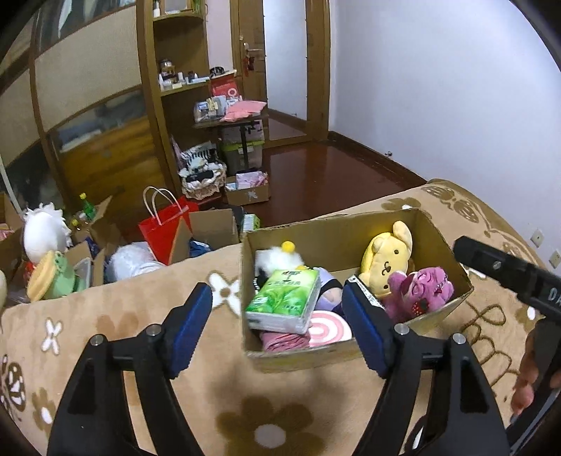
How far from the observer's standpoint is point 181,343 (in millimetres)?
70

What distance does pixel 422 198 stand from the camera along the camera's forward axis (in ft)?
1.458

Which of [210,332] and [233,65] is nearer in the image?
[210,332]

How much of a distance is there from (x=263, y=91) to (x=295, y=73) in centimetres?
39.5

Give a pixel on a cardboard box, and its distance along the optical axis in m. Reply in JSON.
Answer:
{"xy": [337, 232], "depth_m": 0.264}

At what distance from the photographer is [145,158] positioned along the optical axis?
99.9 centimetres

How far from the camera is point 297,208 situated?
1233 millimetres

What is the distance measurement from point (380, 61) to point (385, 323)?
6.111 ft

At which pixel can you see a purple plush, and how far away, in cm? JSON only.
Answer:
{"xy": [417, 291], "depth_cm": 16.9}

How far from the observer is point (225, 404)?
187 mm

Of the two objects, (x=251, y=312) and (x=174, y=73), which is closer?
(x=251, y=312)

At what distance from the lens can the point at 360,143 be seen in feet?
5.740

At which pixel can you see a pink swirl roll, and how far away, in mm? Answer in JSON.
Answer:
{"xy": [328, 330], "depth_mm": 204}

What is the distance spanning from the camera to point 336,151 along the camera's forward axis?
6.217 feet

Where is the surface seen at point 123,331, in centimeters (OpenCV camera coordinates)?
(-23.9, 15.9, 24.6)

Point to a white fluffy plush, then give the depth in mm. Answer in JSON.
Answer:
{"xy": [277, 258], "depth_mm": 248}

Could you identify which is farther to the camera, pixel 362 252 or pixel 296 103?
pixel 296 103

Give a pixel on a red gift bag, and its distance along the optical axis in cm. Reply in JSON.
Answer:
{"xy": [163, 225], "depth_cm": 67.8}

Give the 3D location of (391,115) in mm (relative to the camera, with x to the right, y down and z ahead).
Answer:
(872, -869, 1322)

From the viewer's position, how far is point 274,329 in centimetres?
17.9

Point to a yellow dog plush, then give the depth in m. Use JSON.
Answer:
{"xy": [386, 260], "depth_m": 0.248}

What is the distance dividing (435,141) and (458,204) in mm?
1011

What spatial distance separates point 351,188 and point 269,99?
3.977 ft
